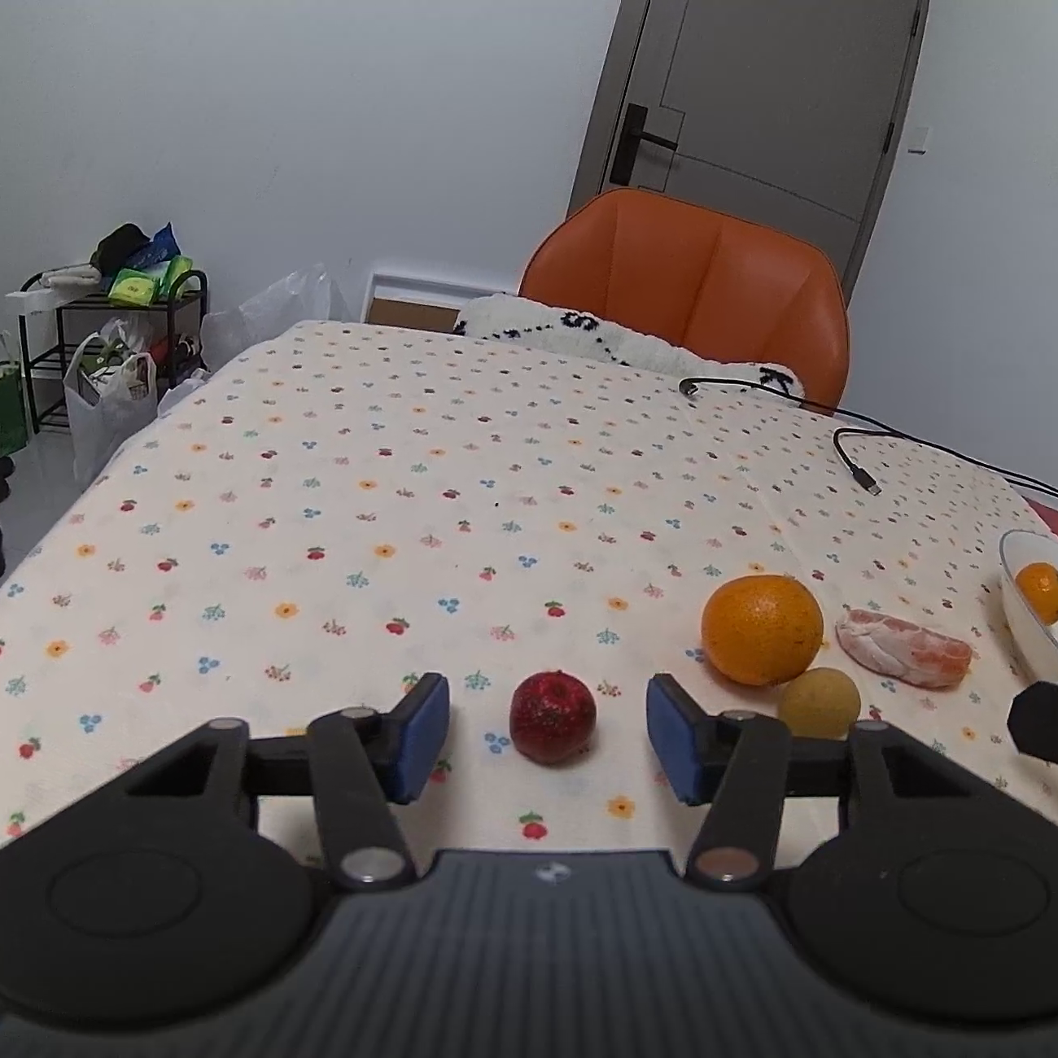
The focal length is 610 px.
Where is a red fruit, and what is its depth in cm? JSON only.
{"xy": [550, 718], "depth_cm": 15.6}
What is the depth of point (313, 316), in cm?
135.0
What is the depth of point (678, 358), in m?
0.774
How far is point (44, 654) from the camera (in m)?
0.138
